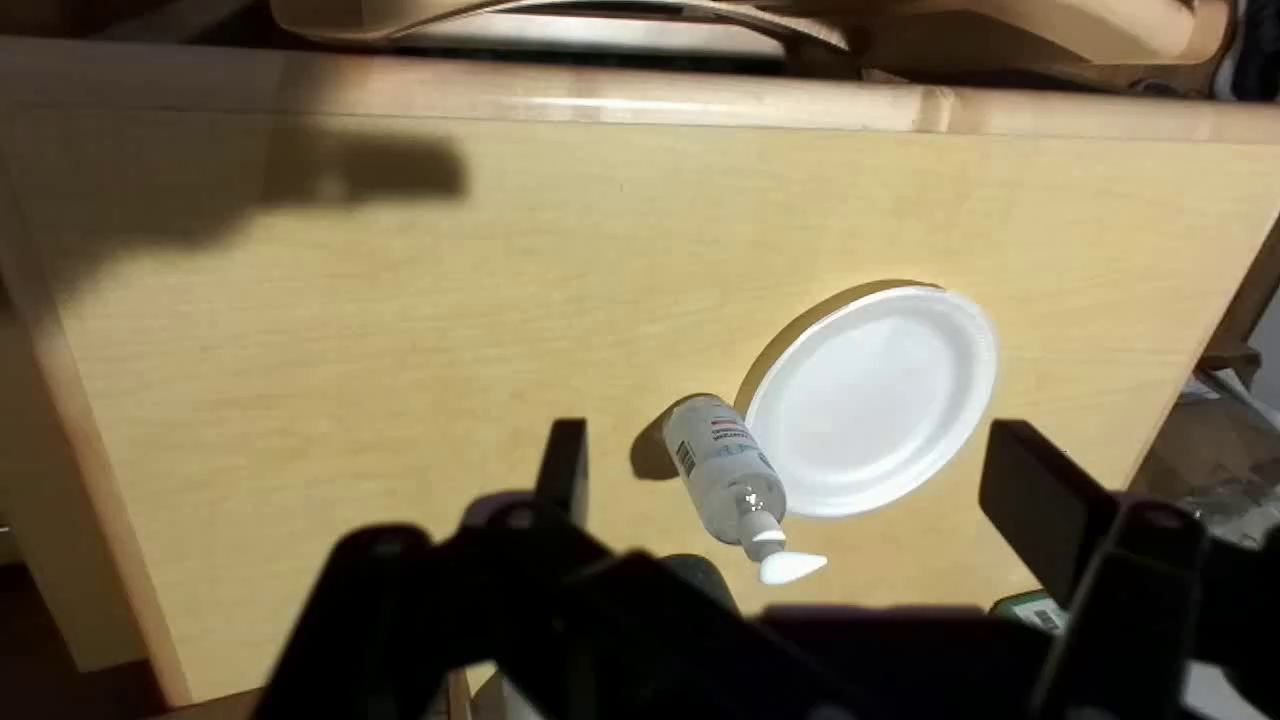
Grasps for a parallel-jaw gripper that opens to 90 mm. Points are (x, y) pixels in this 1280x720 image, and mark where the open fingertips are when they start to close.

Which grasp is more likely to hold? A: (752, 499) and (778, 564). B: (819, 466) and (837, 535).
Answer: A

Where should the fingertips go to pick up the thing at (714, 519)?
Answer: [[713, 550], [824, 504]]

